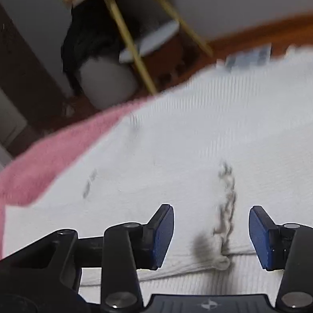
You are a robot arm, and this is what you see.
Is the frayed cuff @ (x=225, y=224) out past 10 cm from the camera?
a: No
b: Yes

b

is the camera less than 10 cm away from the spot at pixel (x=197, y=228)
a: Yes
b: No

b

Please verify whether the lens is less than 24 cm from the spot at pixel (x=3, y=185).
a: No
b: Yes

a

